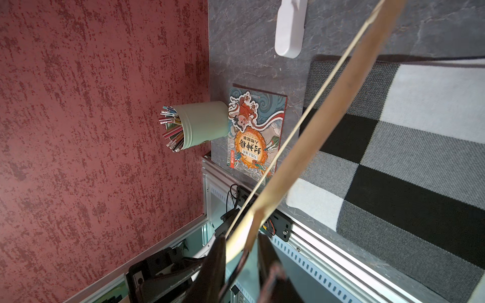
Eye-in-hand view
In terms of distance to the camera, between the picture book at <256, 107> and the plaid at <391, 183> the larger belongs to the picture book.
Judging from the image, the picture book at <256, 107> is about 22.6 centimetres long.
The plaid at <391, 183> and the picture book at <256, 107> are 29.1 centimetres apart.
